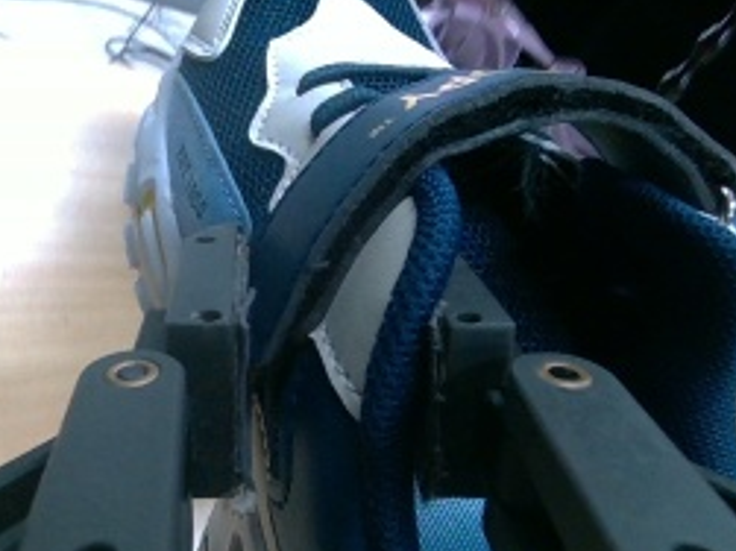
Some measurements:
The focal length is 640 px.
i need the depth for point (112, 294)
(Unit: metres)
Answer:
0.321 m
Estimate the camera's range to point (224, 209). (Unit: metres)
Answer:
0.122 m
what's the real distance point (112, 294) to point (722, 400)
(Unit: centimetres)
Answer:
28.7 cm
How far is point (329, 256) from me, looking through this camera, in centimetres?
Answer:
8.5 cm
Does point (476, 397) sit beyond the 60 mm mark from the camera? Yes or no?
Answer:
yes
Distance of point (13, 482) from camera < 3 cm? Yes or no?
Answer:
no
